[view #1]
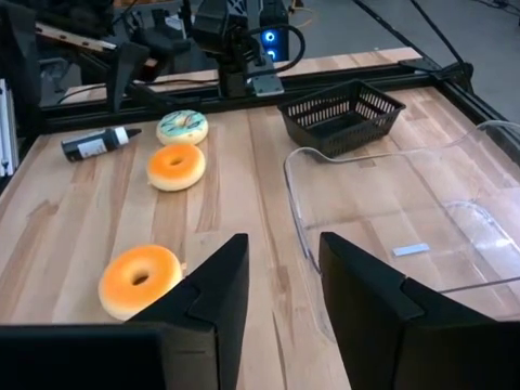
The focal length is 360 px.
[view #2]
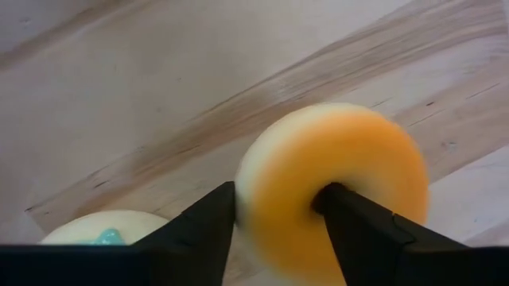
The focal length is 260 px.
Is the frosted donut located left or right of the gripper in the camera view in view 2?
Right.
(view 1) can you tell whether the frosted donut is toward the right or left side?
Left.
